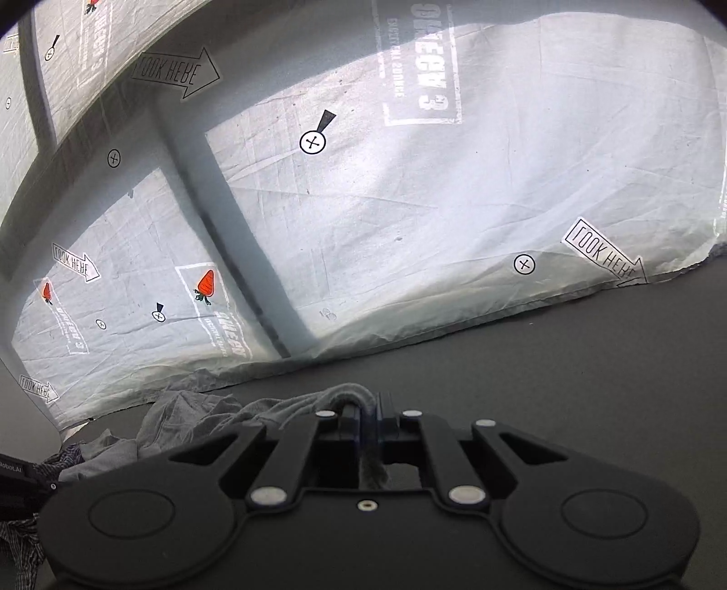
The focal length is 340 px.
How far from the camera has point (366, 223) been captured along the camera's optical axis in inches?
14.75

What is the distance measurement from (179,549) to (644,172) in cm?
50.0

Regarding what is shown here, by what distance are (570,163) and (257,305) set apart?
0.441 meters

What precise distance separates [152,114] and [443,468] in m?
0.463

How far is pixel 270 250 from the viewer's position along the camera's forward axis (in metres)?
0.400

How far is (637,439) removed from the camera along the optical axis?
0.212 m

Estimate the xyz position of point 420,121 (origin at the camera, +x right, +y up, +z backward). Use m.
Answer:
(0.049, 0.198, -0.302)

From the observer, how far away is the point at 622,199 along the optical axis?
0.323 m

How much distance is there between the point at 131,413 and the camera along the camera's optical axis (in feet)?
1.922

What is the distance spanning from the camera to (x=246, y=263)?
413 millimetres

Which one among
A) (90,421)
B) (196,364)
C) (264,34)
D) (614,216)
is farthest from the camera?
(90,421)

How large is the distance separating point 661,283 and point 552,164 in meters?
0.228

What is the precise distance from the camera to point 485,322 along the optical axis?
422 millimetres

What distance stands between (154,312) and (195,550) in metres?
0.573

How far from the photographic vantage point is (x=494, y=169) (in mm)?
329

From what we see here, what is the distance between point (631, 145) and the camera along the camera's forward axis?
278 mm

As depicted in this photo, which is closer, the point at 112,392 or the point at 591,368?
the point at 591,368

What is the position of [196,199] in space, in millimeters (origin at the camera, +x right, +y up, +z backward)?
(-218, 144, -364)

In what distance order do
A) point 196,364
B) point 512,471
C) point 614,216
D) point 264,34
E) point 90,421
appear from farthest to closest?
point 90,421, point 196,364, point 614,216, point 264,34, point 512,471

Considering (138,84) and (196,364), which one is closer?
(138,84)

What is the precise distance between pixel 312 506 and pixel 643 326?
40.9cm

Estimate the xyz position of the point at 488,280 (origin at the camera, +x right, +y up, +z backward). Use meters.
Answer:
(0.152, 0.045, -0.421)

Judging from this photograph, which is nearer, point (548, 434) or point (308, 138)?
point (548, 434)
